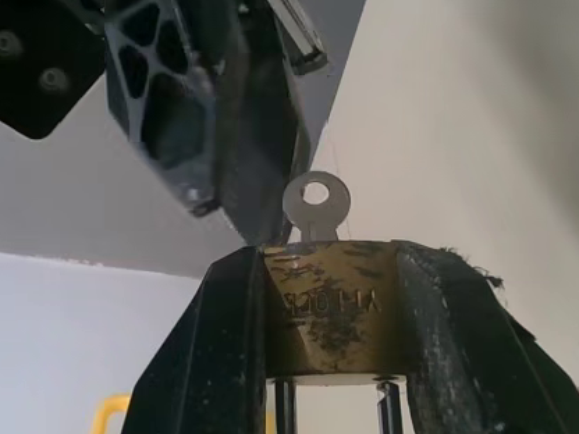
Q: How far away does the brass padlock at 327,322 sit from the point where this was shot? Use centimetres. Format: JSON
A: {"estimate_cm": 8.7}
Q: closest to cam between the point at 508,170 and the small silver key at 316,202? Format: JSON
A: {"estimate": "small silver key at 316,202"}
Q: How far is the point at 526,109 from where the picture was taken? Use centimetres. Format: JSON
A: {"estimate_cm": 24.9}
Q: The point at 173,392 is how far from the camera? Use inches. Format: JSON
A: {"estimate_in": 2.5}
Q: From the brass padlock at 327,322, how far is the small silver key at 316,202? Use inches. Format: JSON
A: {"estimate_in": 1.2}
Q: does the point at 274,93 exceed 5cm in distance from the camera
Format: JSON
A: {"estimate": true}
